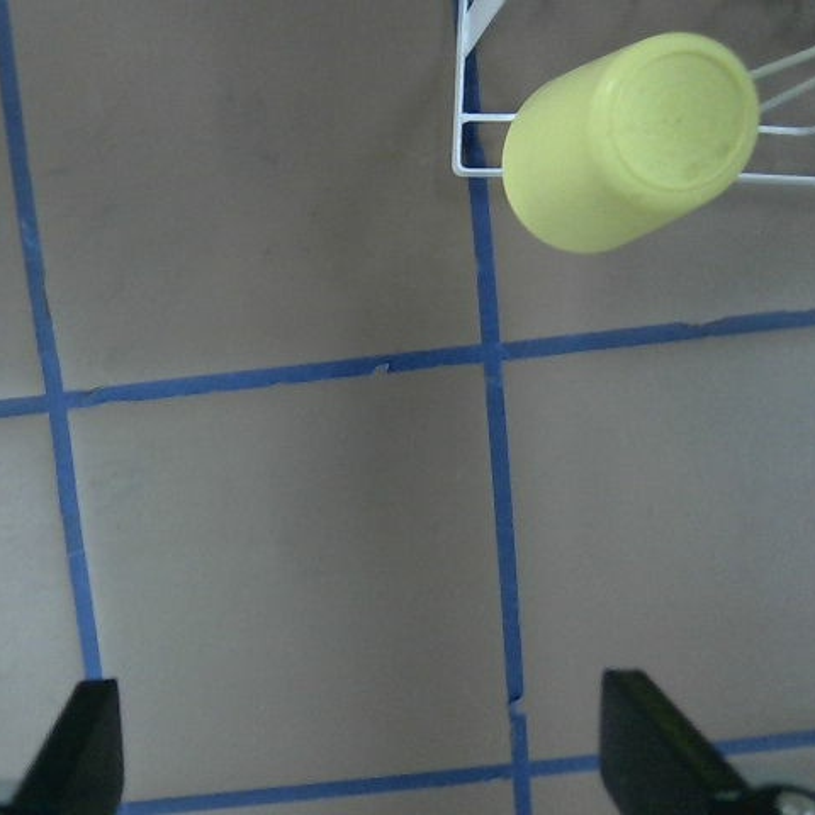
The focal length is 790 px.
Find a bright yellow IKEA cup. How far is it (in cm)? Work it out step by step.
Location: (630, 140)
Edge pixels: (508, 199), (752, 84)
Size in the image = √((752 − 508)² + (199 − 84)²) = 270 px
Actual size ≈ 9.5 cm
Depth = focal length × actual size / size in the image = 790 × 9.5 / 270 = 27.8 cm
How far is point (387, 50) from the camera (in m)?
0.405
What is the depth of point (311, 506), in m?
0.436
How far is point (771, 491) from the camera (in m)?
0.433
